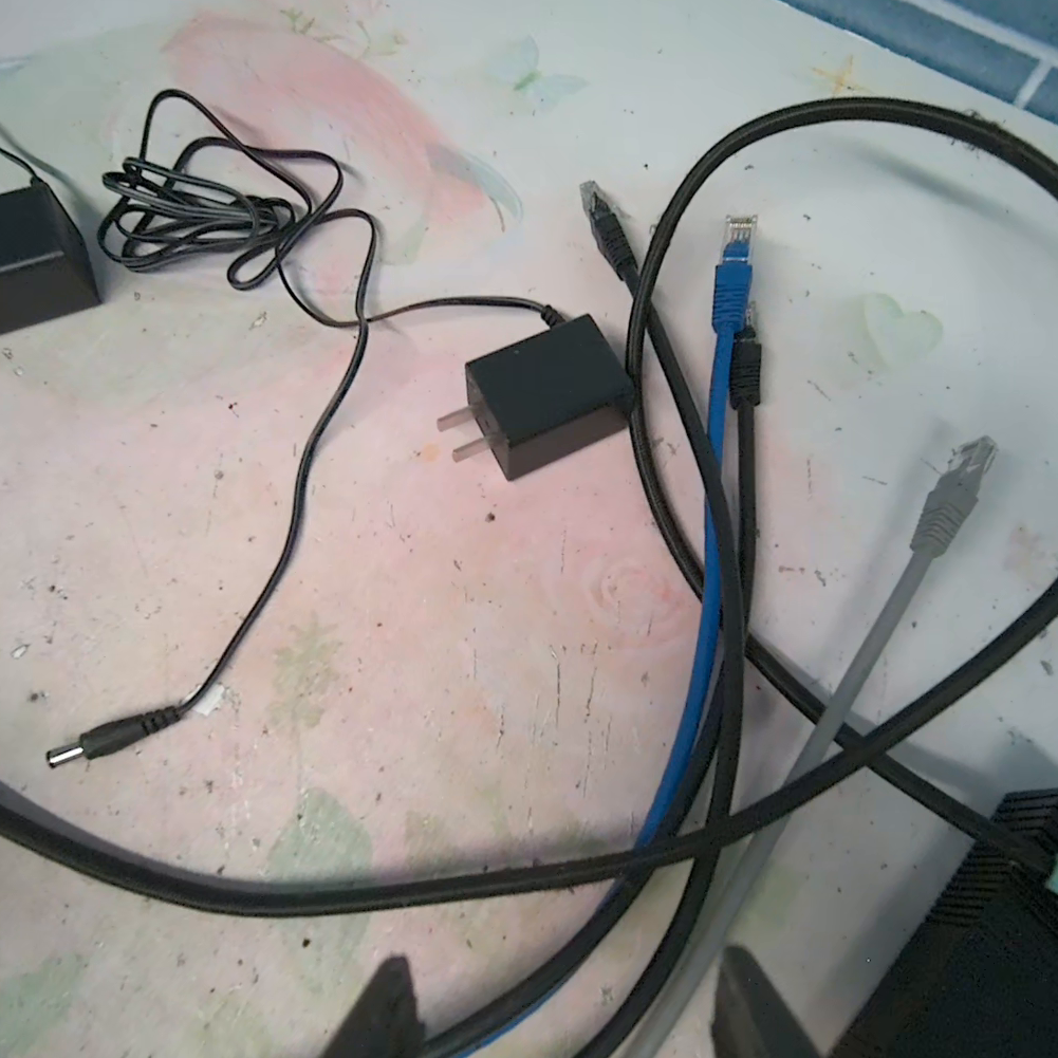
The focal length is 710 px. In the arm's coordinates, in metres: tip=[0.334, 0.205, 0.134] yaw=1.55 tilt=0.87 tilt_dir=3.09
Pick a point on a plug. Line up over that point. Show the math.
Plug: pixel (551, 389)
Going straight down, the gripper lands at: (532, 943)
Offset right in the image: about 0.005 m
Offset up in the image: about 0.159 m
Image right, in the arm's axes = (cos(yaw), sin(yaw)) = (cos(1.55), sin(1.55)) = (0.021, 1.000)
Image up, in the arm's axes = (-sin(yaw), cos(yaw)) = (-1.000, 0.021)
Move = offset right * image right + offset up * image up = 0.005 * (0.021, 1.000) + 0.159 * (-1.000, 0.021) = (-0.159, 0.008) m
New position = tip + move = (0.334, 0.205) + (-0.159, 0.008) = (0.175, 0.213) m
Length of the move = sqrt((-0.159)^2 + 0.008^2) = 0.159 m
Lined up to begin with (within 0.02 m)? 0.159 >= 0.02, so no
